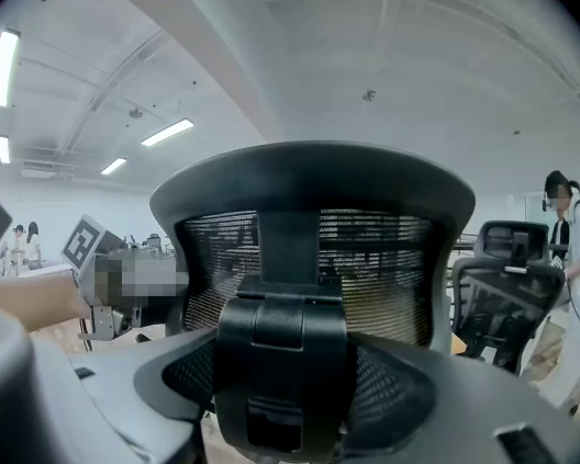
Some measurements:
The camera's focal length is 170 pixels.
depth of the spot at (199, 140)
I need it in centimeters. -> That's 355.8 centimeters.
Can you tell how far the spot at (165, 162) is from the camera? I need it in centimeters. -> Maybe 422.6 centimeters.
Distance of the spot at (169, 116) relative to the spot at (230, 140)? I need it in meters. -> Best guess: 1.569 meters.
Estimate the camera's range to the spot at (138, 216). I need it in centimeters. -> Its depth is about 455.1 centimeters.
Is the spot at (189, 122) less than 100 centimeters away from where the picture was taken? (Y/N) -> N
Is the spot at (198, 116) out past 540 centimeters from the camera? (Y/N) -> N
